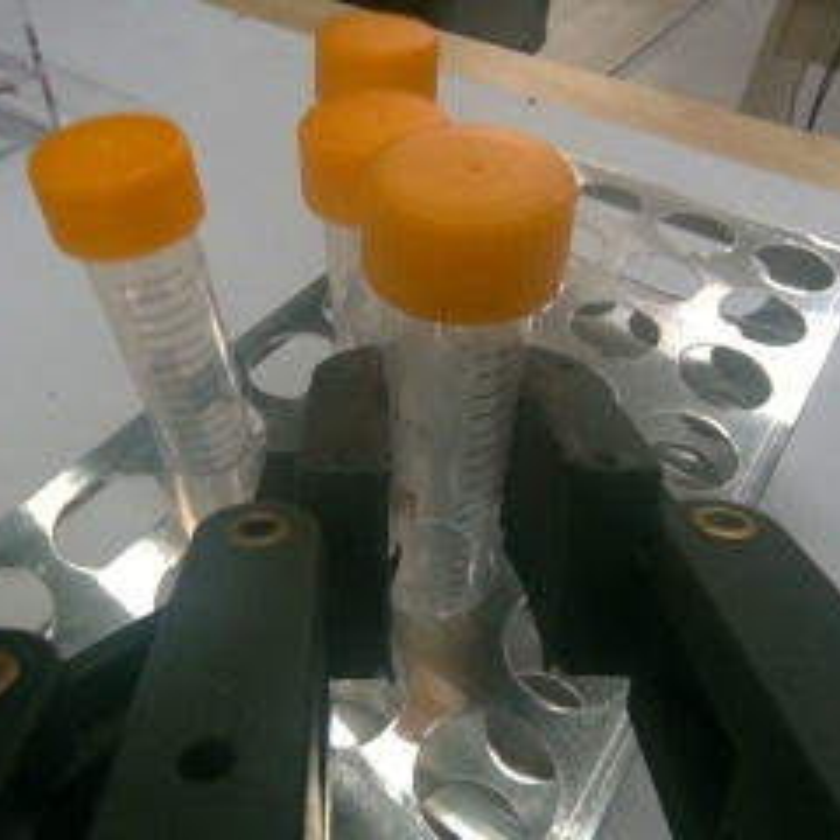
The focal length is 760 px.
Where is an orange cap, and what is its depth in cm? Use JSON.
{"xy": [117, 183], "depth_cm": 9.2}
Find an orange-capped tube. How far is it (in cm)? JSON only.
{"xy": [470, 187], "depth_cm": 6.5}
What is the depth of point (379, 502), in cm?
7.5
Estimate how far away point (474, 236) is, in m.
0.063
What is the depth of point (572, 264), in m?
0.178
